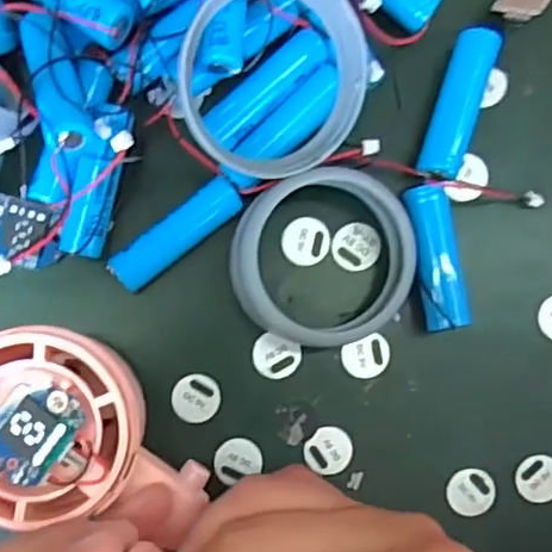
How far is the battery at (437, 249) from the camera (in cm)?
22.7
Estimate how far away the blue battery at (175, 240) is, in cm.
22.7
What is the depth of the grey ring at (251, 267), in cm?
22.3
